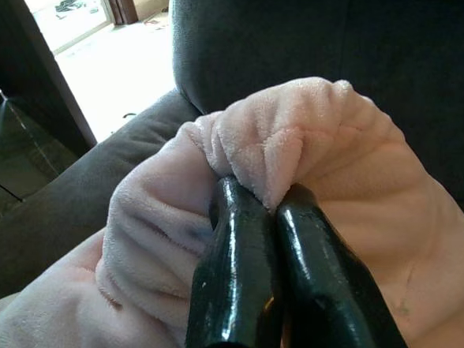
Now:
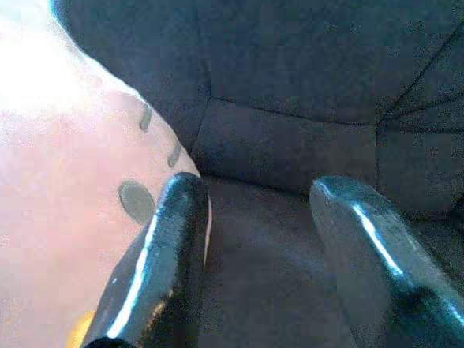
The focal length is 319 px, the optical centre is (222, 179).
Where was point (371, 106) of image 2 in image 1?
out of view
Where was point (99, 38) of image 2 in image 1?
hidden
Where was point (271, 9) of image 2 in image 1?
[438, 94]
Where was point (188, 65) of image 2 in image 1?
hidden
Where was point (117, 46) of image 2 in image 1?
hidden
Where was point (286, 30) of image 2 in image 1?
[453, 117]
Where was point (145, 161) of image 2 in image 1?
hidden
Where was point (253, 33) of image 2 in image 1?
[412, 116]
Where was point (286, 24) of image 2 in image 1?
[454, 110]
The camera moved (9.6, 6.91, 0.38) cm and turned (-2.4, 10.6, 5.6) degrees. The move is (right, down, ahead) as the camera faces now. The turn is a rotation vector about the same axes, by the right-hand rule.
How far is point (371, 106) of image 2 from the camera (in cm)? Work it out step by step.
Same point in image 1: out of view, so can't triangulate
Depth by eye ≈ 38.2 cm
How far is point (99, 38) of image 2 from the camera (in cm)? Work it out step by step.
Same point in image 1: hidden, so can't triangulate
Depth by eye ≈ 42.2 cm
